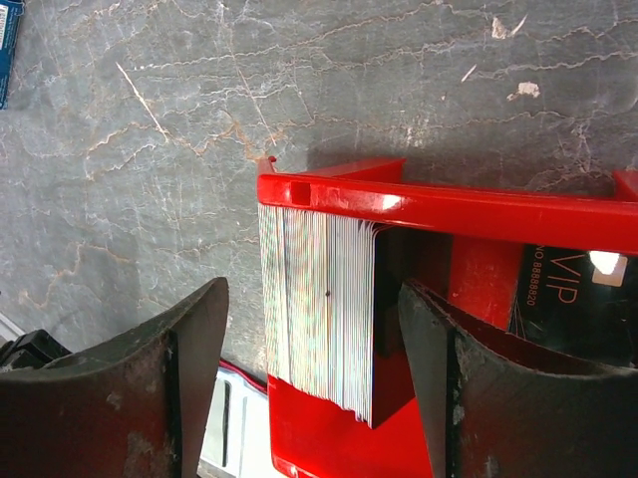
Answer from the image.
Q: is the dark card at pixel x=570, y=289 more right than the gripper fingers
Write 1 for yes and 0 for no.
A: 1
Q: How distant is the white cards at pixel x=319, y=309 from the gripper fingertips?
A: Around 0.5 in, I'd say.
